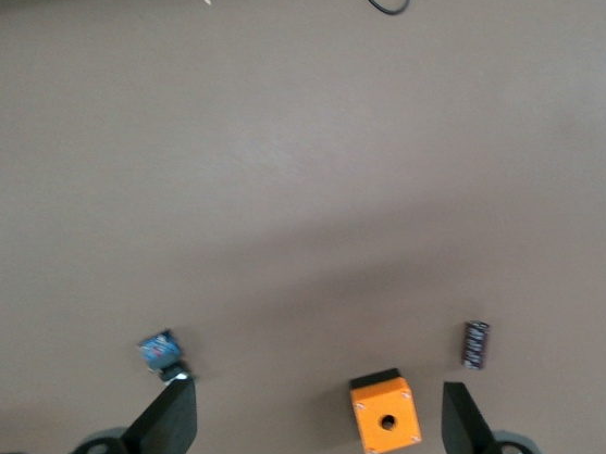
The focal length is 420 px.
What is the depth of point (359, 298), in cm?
57.1
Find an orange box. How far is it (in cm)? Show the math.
Position in the image: (384, 415)
Edge pixels: (356, 419), (414, 404)
Span in pixels = √((414 - 356)² + (419 - 404)²) = 60 px
True span ≈ 7.6 cm
Distance from the camera = focal length × true span / span in pixels = 420 × 7.6 / 60 = 53.2 cm
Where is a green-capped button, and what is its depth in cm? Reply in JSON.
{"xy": [161, 354], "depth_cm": 52.3}
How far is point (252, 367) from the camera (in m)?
0.567
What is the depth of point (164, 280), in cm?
53.9
